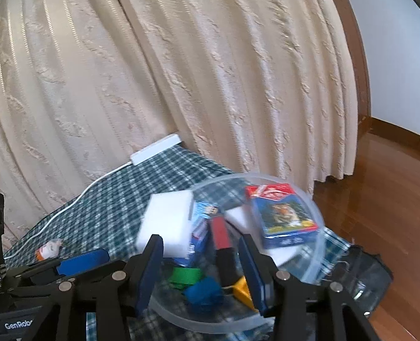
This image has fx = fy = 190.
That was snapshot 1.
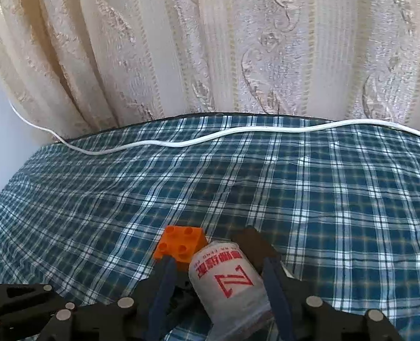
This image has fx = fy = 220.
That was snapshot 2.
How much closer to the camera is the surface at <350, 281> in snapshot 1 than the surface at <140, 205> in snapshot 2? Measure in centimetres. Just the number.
9.9
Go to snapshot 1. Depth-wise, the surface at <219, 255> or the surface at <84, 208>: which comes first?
surface at <219, 255>
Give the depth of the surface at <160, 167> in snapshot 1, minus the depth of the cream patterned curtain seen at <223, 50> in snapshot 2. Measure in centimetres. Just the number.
22.2
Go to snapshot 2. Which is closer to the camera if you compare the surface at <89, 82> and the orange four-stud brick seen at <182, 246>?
orange four-stud brick seen at <182, 246>
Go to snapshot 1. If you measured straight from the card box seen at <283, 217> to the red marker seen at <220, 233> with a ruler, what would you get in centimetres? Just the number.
7.5
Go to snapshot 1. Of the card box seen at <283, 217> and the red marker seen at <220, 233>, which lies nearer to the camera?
card box
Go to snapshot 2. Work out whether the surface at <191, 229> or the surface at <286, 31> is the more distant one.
surface at <286, 31>
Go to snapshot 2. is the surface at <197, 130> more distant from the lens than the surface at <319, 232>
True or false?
True.
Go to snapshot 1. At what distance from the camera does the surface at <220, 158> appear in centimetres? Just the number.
70.7
